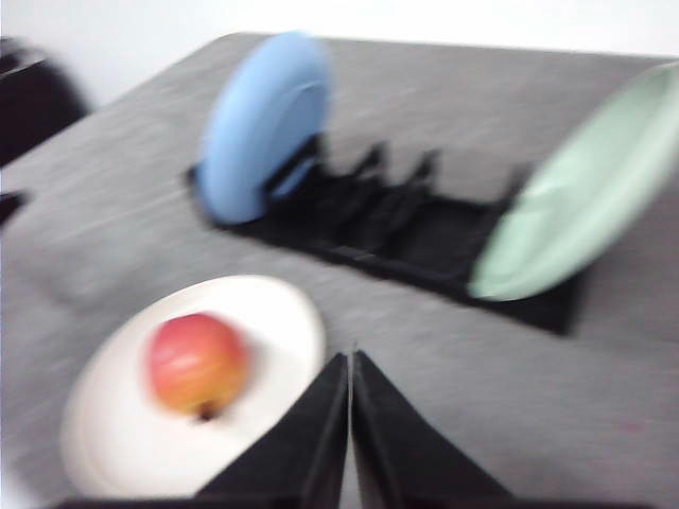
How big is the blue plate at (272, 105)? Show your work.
True size ~ 19.3 cm
Opposite edges: (203, 209), (318, 43)
Apparent size = sqrt((318 - 203)**2 + (209 - 43)**2) = 202 px
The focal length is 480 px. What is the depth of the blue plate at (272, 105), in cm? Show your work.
Distance from the camera = focal length * true size / apparent size = 480 * 19.3 / 202 = 45.9 cm
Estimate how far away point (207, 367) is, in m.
0.351
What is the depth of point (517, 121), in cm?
59.9
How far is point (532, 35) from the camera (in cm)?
71.5
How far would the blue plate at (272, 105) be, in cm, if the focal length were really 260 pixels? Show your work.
Distance from the camera = focal length * true size / apparent size = 260 * 19.3 / 202 = 24.8 cm
